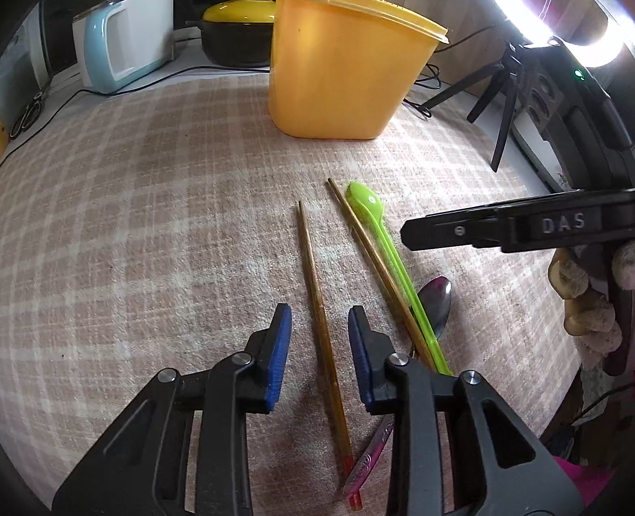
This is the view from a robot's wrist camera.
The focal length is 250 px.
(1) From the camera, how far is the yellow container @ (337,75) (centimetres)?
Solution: 15 cm
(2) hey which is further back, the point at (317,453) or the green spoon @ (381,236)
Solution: the green spoon @ (381,236)
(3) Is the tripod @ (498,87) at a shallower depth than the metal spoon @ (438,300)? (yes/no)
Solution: no
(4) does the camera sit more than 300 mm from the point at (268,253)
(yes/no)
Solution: no
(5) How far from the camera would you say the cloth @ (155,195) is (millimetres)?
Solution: 154 mm
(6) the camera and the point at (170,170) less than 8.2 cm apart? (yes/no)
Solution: no
